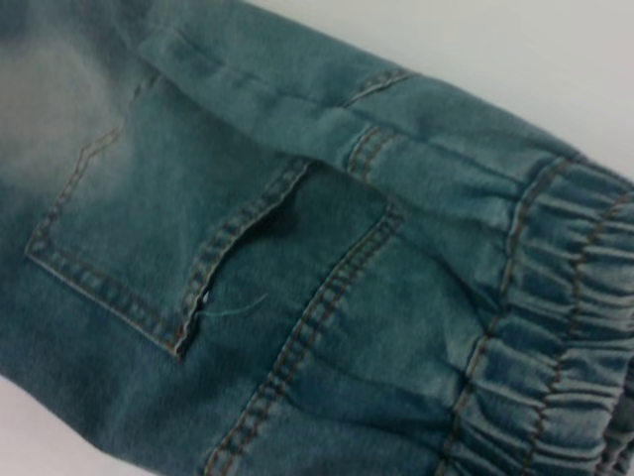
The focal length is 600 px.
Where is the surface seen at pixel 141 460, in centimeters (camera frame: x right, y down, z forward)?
(-6.8, 8.2, 22.5)

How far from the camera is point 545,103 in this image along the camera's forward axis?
10.28 inches

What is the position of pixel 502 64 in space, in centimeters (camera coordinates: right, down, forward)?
(8.2, -8.0, 27.6)

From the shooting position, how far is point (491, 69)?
27.7 cm

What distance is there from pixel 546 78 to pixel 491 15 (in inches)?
1.82

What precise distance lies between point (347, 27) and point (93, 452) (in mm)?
227

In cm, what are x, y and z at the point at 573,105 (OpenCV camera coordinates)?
(10.6, -5.7, 25.7)

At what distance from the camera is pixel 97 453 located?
0.234 m

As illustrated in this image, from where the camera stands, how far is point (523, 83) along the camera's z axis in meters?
0.269

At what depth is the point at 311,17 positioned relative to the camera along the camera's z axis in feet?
1.018

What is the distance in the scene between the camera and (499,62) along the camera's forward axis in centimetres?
27.7

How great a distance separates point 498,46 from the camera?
0.922 feet

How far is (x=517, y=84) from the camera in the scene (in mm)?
270

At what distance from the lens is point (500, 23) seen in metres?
0.286
